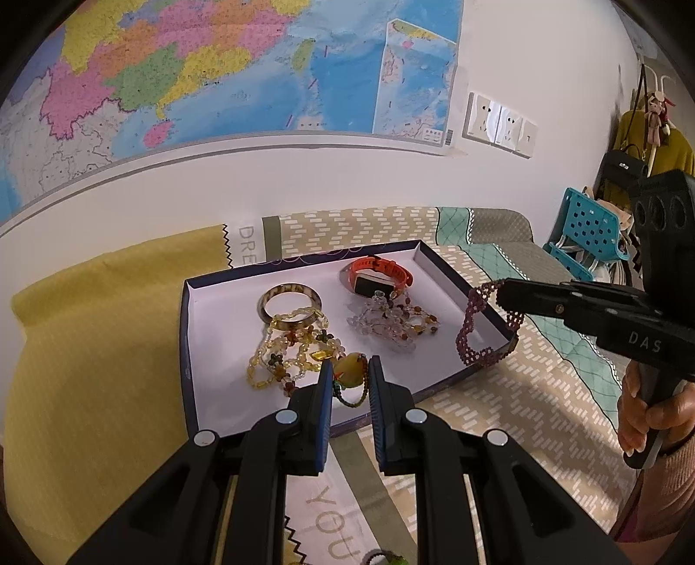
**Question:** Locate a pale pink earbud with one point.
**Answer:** I'd need a view that shows the pale pink earbud, and this one doesn't.

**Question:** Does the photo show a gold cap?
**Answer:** no

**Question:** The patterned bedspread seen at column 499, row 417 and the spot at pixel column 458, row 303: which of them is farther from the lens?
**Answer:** the spot at pixel column 458, row 303

